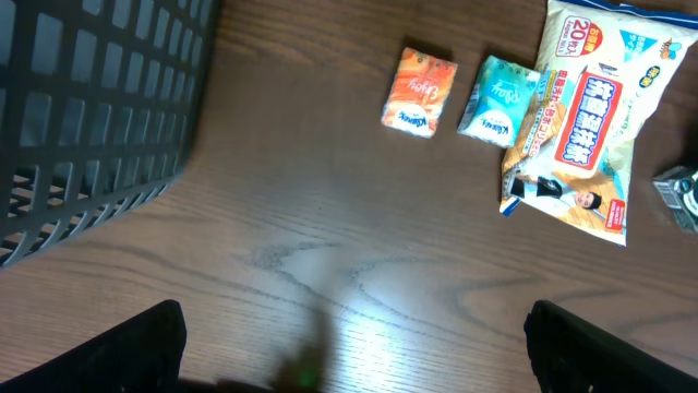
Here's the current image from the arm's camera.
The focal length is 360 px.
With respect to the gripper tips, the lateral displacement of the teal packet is 14.3 centimetres right.
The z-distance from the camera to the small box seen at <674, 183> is 34.4 centimetres.
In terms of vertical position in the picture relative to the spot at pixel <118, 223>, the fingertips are further down.
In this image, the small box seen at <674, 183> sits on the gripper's right.
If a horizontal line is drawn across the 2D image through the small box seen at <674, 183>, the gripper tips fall below it.
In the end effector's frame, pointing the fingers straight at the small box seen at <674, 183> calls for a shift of 31.7 centimetres right and 6.8 centimetres down.
